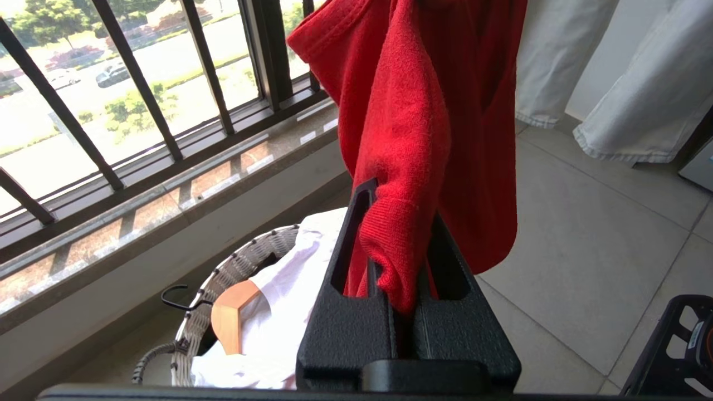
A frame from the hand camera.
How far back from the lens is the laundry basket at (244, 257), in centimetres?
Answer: 65.1 cm
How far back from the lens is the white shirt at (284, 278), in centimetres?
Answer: 60.7 cm
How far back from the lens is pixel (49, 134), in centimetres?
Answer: 65.8 cm
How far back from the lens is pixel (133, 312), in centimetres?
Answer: 82.9 cm
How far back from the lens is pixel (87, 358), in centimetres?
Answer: 80.5 cm
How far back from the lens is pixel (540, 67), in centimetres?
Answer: 66.5 cm
